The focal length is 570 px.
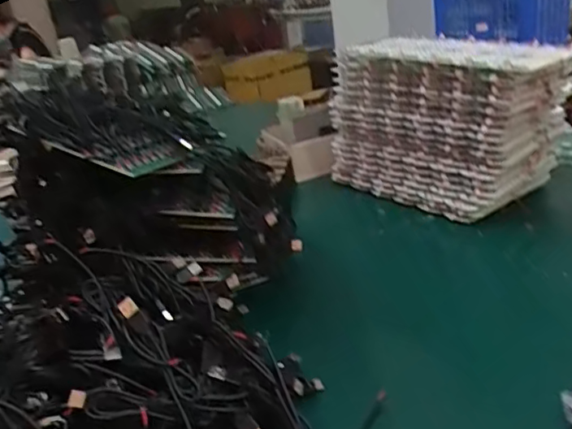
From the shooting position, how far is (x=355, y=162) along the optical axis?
3.077ft

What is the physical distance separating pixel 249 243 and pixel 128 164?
6.67 inches

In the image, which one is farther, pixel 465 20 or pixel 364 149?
pixel 465 20

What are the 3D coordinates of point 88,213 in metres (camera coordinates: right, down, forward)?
(-0.206, -0.001, 0.597)

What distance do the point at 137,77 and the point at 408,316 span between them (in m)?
1.221

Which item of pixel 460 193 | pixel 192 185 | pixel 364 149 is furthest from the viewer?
pixel 364 149

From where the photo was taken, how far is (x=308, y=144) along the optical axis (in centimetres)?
102.3

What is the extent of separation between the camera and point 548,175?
2.777ft

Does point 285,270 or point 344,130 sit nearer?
point 285,270

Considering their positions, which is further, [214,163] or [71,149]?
[214,163]

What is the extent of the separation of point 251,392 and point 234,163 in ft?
0.944

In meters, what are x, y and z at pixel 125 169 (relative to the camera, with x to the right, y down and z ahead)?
(-0.154, -0.043, 0.547)

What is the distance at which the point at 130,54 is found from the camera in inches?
62.05

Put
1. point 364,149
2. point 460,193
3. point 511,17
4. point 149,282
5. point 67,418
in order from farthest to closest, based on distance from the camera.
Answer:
point 511,17, point 364,149, point 460,193, point 149,282, point 67,418

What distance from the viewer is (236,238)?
648 mm

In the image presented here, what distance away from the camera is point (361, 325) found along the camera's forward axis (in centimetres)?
76.6

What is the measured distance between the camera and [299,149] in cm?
101.8

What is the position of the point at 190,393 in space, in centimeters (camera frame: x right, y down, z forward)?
(-7.4, 13.9, 44.1)

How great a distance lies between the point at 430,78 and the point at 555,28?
1927 millimetres

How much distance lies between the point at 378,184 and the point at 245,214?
0.333 meters

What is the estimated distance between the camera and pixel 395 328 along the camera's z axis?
2.490 feet

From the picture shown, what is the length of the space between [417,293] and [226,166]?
32.5 cm

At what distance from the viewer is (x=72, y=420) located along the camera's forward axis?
0.419 m
